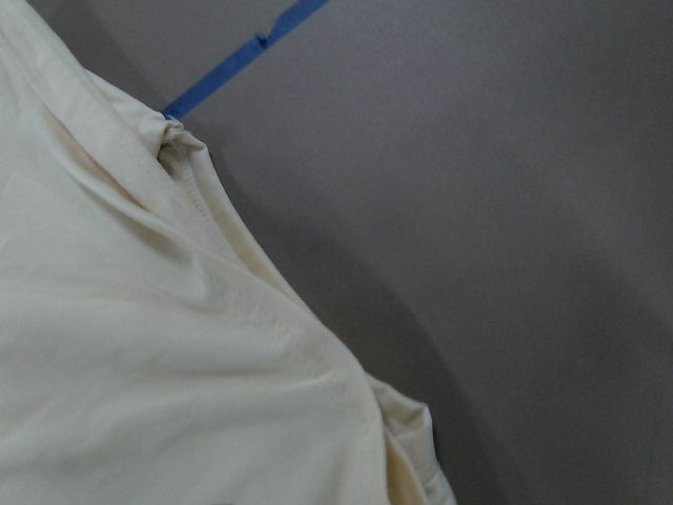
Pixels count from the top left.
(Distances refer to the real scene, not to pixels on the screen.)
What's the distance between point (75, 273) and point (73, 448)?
3.2 inches
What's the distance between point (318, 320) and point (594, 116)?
5.4 inches
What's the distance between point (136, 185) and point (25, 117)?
3.4 inches
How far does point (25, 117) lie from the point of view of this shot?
9.8 inches
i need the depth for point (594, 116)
7.5 inches
